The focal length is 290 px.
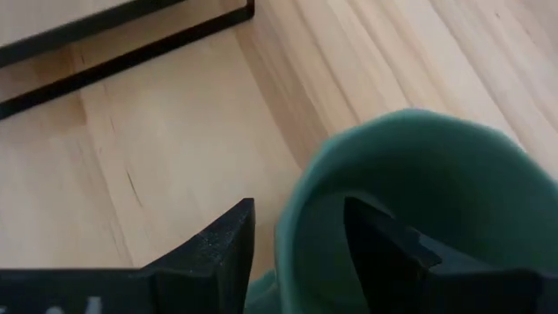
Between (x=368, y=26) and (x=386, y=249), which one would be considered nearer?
(x=386, y=249)

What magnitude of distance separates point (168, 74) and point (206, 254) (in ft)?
0.513

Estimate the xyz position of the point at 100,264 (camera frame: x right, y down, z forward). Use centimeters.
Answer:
(-10.1, 6.1, 15.9)

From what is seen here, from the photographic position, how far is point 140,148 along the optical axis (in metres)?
0.175

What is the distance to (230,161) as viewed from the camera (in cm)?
17.6

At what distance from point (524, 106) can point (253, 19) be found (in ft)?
0.648

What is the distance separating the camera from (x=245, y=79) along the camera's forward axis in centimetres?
18.9

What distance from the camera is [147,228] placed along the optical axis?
0.540 ft

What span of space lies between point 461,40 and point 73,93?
0.884ft

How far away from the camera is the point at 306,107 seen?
187 mm

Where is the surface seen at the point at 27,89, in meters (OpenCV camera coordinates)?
(-0.156, -0.042, 0.173)

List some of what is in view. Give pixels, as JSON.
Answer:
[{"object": "green mug", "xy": [419, 210]}]

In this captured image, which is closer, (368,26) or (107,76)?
(107,76)

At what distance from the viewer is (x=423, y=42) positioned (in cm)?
20.4

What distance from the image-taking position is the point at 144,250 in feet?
0.531

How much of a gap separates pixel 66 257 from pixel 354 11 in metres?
0.243

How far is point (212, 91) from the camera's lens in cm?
18.6

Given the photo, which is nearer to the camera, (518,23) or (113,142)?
(113,142)
